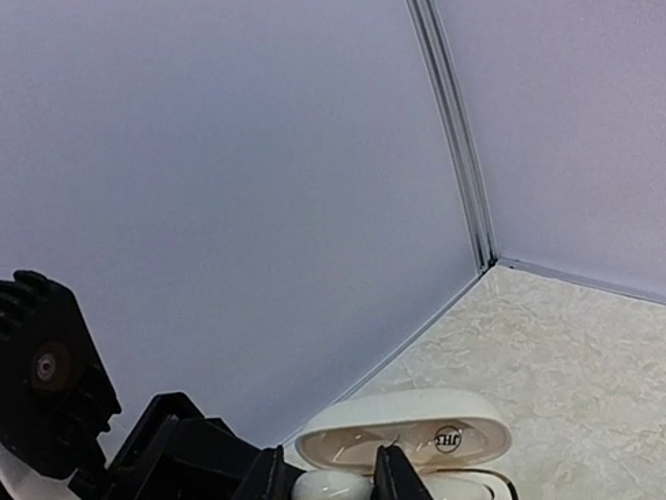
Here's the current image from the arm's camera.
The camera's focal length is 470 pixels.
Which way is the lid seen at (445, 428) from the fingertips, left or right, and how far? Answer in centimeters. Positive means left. -2.8
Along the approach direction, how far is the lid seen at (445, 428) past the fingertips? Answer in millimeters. 11
